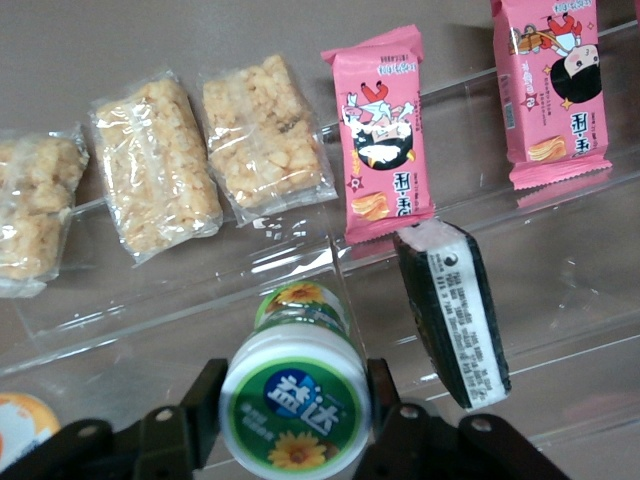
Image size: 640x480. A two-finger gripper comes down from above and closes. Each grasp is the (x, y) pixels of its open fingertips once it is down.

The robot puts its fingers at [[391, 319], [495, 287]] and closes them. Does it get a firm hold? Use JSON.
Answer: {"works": true}

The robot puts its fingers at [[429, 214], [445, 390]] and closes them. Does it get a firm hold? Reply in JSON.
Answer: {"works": true}

